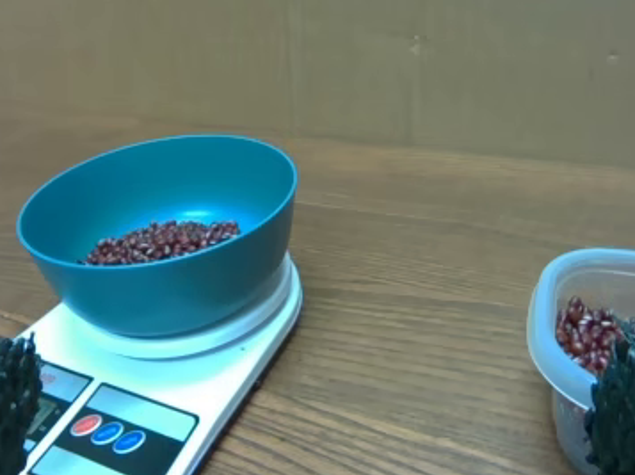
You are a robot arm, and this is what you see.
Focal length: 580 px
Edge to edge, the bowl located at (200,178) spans 14 cm.
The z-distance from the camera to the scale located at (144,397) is 31 cm.
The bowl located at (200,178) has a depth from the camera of 43 cm.
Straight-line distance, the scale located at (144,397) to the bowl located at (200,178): 17 cm.
